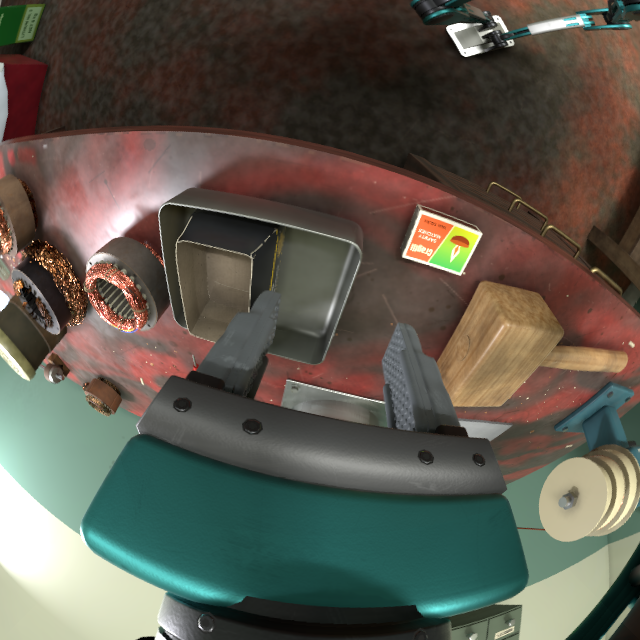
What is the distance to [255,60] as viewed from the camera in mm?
578

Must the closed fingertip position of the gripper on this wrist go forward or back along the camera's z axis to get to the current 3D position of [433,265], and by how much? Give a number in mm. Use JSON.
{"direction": "forward", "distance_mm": 40}

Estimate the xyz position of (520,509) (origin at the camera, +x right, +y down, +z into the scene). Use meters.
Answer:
(0.712, 0.673, 0.622)

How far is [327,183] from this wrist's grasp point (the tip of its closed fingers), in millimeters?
104

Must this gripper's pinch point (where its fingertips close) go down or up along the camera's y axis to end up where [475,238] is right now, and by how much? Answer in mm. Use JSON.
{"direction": "up", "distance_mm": 64}

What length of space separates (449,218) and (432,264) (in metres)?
0.038

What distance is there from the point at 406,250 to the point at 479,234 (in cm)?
5.7

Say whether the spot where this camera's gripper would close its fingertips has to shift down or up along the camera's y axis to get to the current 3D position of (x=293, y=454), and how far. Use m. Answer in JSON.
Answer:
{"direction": "down", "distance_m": 0.024}

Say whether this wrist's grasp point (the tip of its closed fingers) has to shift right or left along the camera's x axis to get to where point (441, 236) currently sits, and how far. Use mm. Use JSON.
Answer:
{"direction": "right", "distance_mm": 78}

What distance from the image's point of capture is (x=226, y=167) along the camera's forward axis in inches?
6.93

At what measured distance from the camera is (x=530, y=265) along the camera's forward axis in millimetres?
187

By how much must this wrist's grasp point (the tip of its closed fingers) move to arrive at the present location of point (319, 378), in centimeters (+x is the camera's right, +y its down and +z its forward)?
(-0.9, 6.7, 18.2)

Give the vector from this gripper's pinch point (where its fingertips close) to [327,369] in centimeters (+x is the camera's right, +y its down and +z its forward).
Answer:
(0.1, 5.3, 16.7)

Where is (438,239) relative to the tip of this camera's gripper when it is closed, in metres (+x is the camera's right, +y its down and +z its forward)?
(0.076, -0.063, 0.025)

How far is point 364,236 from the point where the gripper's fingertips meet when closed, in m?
0.088

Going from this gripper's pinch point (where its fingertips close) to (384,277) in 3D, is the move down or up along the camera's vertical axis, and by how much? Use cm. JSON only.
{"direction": "up", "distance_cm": 4.1}

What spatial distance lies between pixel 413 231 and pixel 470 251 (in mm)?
48

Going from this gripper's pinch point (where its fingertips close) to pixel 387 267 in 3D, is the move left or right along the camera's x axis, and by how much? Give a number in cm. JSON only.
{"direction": "right", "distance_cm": 4.7}

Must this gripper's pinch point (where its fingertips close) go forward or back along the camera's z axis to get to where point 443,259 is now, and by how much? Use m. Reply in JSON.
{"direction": "forward", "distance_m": 0.035}

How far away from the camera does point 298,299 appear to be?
25.2cm
